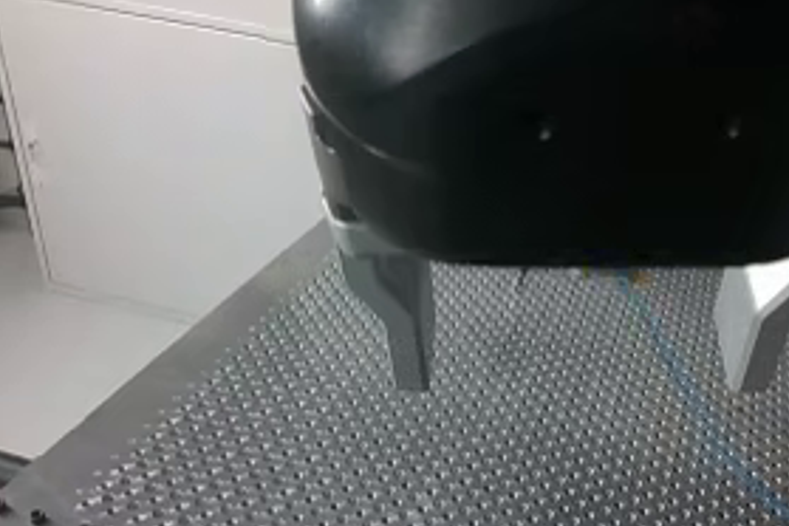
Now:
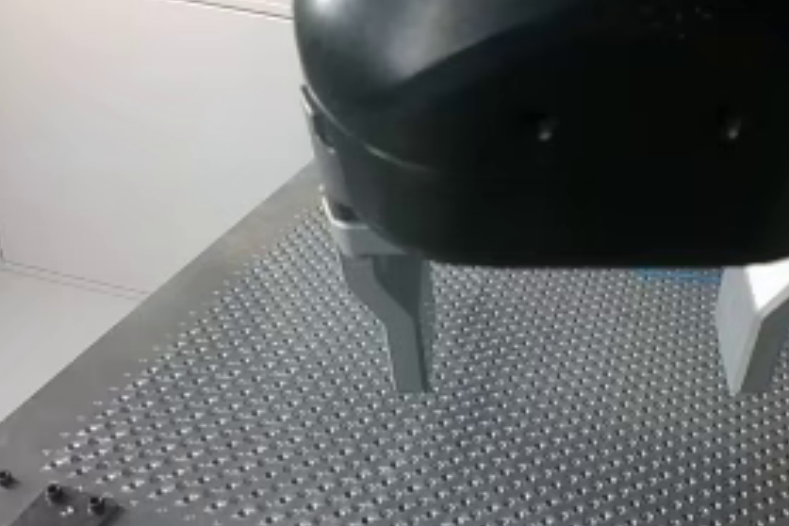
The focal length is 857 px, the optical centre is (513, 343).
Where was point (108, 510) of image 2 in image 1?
out of view
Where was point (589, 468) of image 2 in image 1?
[619, 516]
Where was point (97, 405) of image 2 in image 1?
[131, 443]
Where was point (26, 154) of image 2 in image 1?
[76, 179]
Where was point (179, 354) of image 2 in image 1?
[213, 392]
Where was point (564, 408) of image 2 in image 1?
[595, 452]
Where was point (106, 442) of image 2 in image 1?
[137, 482]
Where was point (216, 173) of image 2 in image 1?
[258, 200]
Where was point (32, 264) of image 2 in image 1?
[79, 286]
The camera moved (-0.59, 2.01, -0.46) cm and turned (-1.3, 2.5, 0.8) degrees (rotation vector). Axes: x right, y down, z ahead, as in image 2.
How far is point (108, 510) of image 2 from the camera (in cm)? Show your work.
Same point in image 1: out of view, so can't triangulate
Depth by eye ≈ 56.7 cm
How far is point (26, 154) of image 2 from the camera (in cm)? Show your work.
Same point in image 1: (76, 179)
Lens distortion: small
Without the rotation = (76, 179) rotated by (1.3, -2.5, -0.8) degrees = (23, 161)
Parallax in y = 161 - 154 = 7 px, too small to triangulate
Depth by eye ≈ 186.7 cm
